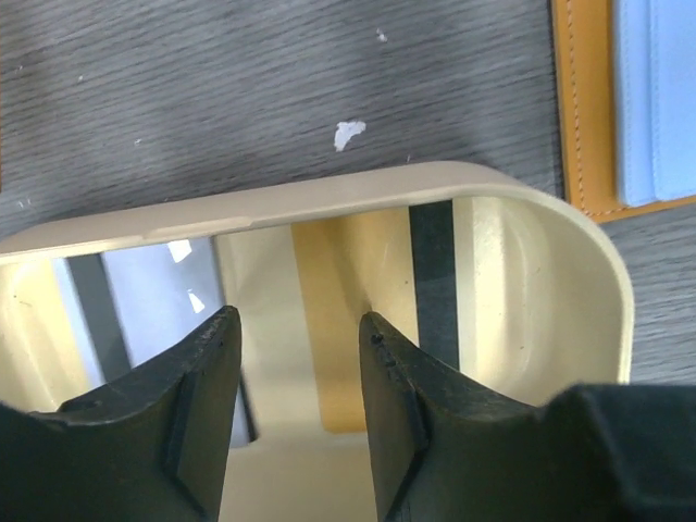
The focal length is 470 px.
The distance between the lens and the point at (174, 359) is 3.8 inches.
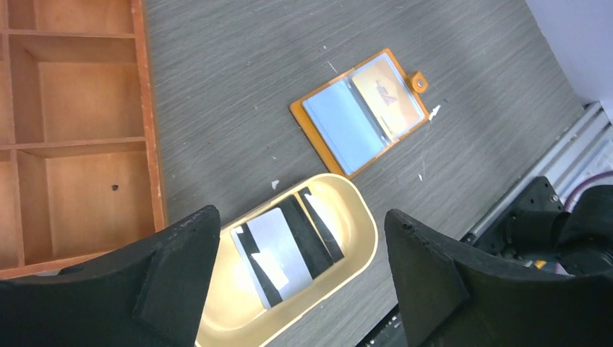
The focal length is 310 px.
The distance between the lens and the point at (163, 280) is 3.6 inches.
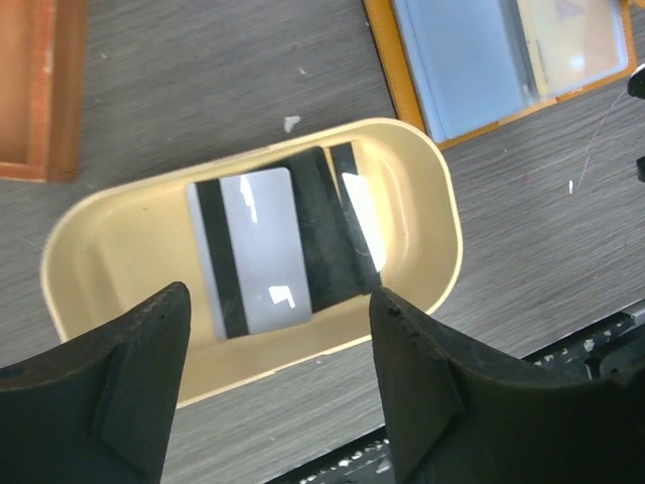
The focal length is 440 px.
The distance between the lens and the point at (157, 131) is 8.4 inches.
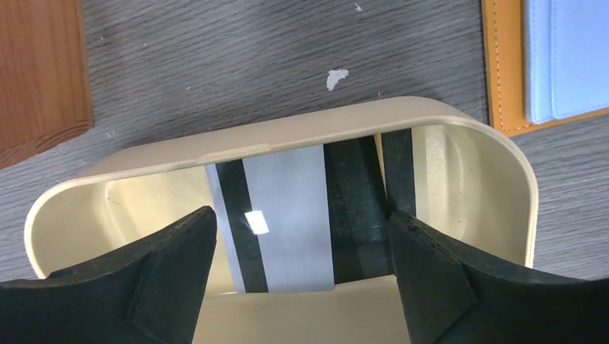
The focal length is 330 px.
The distance between the lens and the point at (478, 149) is 5.1 inches.
